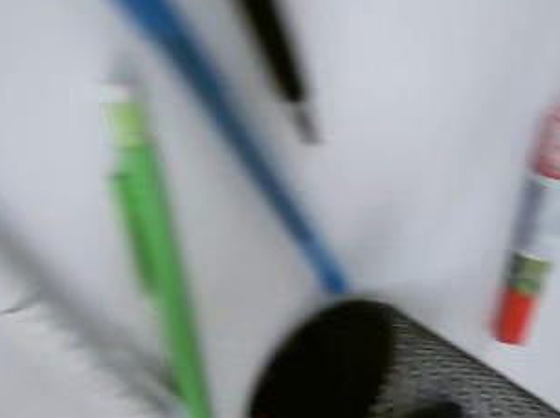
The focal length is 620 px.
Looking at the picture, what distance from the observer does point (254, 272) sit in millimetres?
193

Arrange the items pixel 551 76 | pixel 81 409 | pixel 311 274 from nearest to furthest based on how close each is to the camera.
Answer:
1. pixel 81 409
2. pixel 311 274
3. pixel 551 76

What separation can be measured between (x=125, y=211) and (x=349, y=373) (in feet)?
0.384

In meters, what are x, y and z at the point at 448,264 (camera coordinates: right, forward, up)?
(0.074, 0.268, -0.024)

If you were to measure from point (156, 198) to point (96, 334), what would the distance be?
41 mm

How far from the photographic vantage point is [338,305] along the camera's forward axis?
22.4 centimetres

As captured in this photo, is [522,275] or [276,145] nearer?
[276,145]

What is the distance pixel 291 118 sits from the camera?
0.598 ft

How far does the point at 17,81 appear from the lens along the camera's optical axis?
13.5 cm

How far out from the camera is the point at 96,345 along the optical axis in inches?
6.55

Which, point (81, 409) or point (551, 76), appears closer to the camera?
point (81, 409)

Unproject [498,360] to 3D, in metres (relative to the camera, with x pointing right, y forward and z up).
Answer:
(0.127, 0.346, -0.088)

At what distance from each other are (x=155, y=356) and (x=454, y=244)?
0.470ft

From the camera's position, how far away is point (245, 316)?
198mm

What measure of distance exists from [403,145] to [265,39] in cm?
7.7

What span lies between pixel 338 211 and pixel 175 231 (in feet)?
0.200

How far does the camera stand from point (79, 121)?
0.477ft

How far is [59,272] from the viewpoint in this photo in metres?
0.154

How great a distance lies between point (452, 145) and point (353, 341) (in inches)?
3.34

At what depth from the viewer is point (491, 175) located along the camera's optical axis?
0.266 m

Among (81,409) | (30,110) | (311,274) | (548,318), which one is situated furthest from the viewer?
(548,318)

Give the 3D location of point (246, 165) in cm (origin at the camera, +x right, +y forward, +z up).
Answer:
(-0.9, 17.6, 1.2)

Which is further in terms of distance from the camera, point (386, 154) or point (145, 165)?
point (386, 154)
